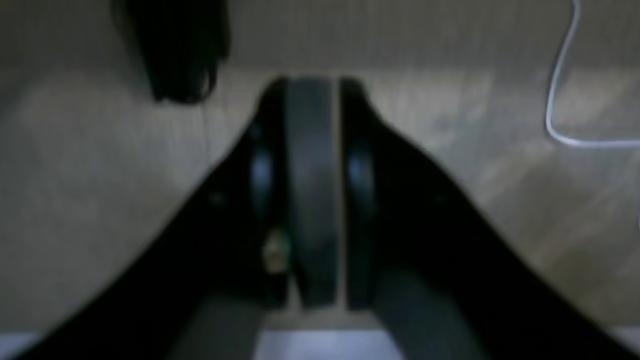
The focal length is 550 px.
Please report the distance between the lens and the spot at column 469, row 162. 67.3 cm.
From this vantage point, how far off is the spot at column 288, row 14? 53.4 cm.
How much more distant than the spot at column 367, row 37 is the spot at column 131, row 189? 12.5 cm.
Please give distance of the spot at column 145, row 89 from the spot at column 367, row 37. 24.3 cm.
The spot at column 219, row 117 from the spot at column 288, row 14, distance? 14.8 cm.
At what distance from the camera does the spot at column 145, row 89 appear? 58.6 cm.
